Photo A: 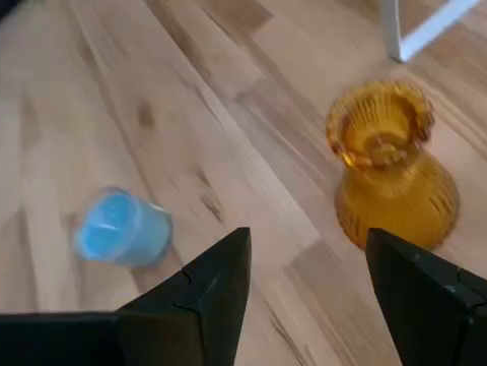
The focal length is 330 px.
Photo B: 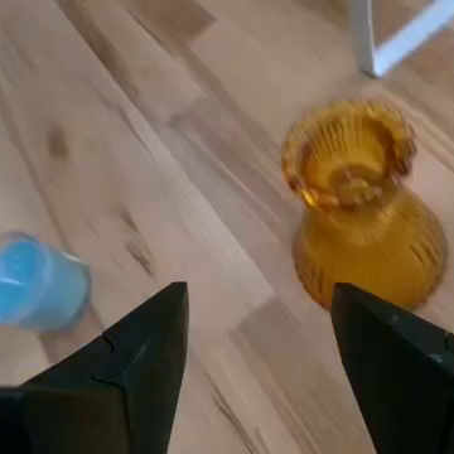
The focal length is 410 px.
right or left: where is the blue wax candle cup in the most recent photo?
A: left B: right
A
